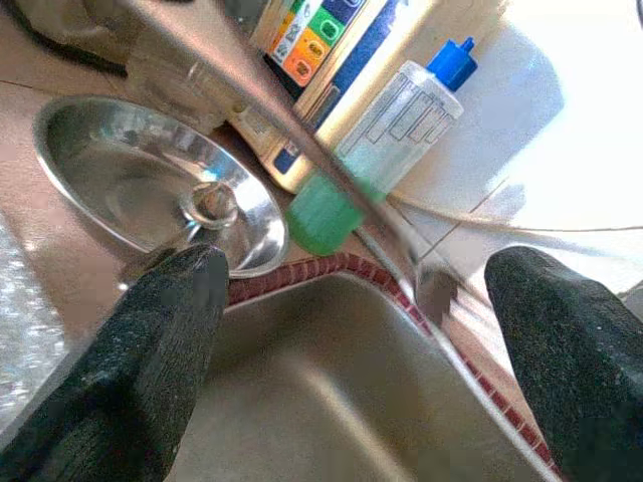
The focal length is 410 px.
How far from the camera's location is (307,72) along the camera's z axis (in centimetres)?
34.2

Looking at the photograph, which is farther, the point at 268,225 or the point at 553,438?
the point at 268,225

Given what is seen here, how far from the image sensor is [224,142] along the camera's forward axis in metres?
0.392

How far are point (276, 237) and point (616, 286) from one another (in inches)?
13.82

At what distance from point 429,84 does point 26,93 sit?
0.915 ft

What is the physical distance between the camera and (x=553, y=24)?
0.409 m

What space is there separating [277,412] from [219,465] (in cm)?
8.3

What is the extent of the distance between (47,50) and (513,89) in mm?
444

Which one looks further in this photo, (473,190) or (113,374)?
(473,190)

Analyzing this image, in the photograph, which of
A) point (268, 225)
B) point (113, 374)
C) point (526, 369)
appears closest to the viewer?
point (113, 374)

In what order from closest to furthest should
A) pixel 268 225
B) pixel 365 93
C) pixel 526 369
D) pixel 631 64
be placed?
1. pixel 526 369
2. pixel 268 225
3. pixel 365 93
4. pixel 631 64

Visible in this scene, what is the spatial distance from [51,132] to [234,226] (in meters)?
0.121

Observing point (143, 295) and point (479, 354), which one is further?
point (479, 354)

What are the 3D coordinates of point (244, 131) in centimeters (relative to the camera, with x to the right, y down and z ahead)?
(-7.2, -10.1, 38.0)

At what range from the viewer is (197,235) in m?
0.262

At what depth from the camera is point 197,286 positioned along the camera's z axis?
82mm

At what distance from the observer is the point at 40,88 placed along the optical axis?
281 mm

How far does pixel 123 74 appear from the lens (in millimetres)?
363

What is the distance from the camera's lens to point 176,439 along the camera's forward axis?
0.243ft

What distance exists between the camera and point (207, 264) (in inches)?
3.54

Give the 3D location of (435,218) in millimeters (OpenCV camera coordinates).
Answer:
(138, -23, 478)

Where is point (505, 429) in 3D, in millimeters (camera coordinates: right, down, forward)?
(174, 180, 373)

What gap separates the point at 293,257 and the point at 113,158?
153 millimetres
